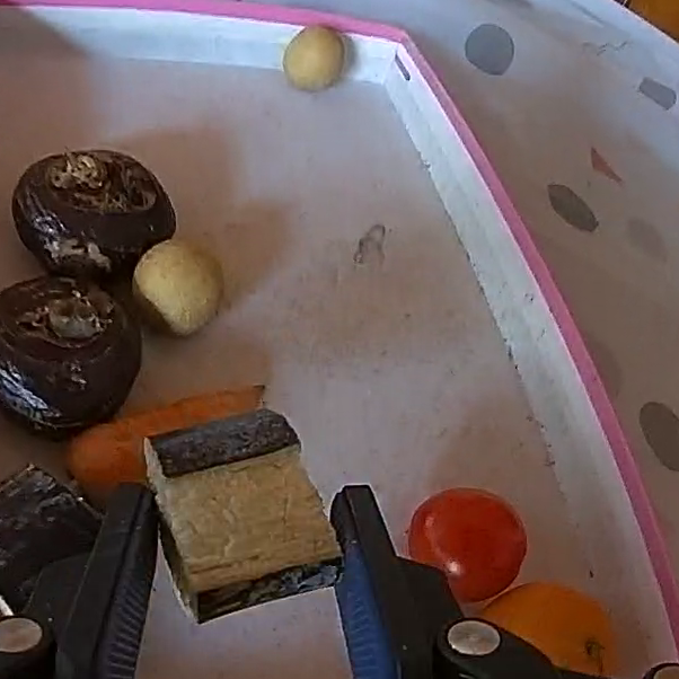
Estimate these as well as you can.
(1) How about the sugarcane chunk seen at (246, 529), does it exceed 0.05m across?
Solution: no
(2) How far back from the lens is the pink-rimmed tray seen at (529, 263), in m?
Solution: 0.216m
